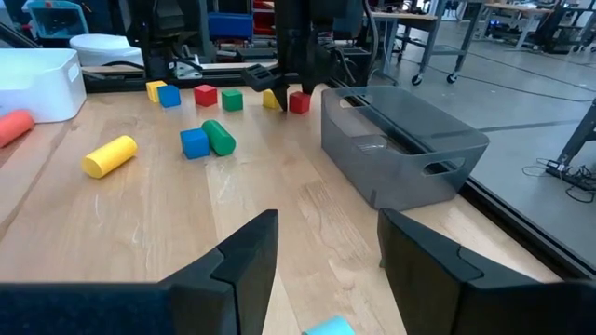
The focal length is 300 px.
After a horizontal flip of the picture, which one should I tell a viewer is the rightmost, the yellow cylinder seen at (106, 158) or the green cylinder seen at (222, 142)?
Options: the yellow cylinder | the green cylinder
the yellow cylinder
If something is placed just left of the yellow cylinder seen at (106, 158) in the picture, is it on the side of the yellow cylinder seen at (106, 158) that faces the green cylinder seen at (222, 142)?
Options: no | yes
no
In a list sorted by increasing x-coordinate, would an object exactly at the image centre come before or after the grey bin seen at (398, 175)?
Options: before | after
before
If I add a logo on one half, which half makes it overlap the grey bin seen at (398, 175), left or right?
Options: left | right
right
